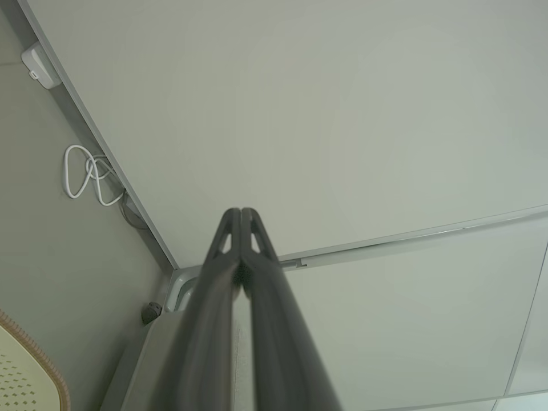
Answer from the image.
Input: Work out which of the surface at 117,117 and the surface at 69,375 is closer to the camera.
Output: the surface at 69,375
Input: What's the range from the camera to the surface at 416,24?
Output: around 586 mm
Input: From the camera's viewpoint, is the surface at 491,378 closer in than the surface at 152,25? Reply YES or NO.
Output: NO
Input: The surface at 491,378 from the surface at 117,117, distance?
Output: around 1831 mm
